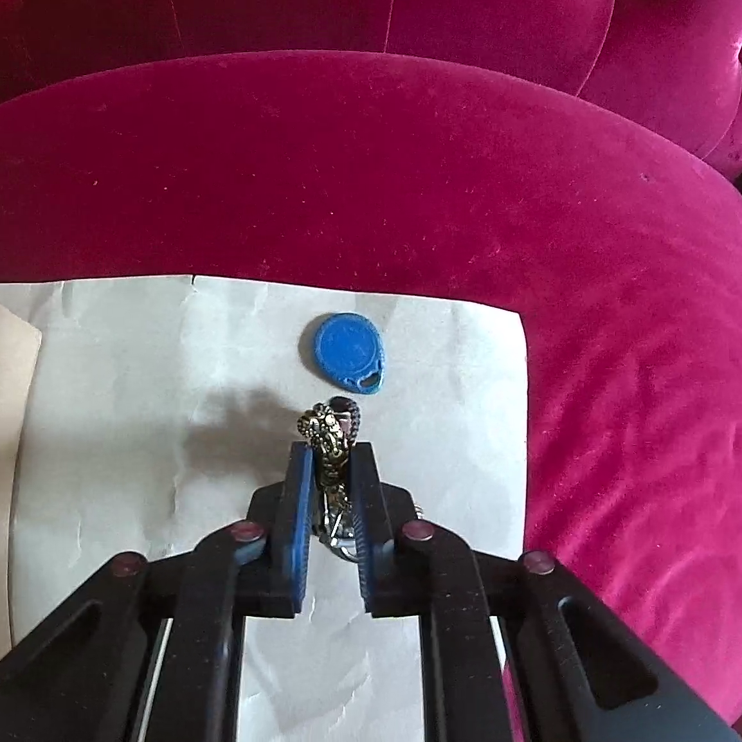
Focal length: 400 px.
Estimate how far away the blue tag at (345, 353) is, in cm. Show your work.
Real size: about 2.7 cm
Edge pixels: (314, 353), (383, 353)
Size in pixels = 383 - 314 = 69 px
Distance from the camera = focal length * real size / size in pixels = 400 * 2.7 / 69 = 15.7 cm
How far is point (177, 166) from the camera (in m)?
0.192
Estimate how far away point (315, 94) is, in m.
0.212
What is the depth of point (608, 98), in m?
0.234
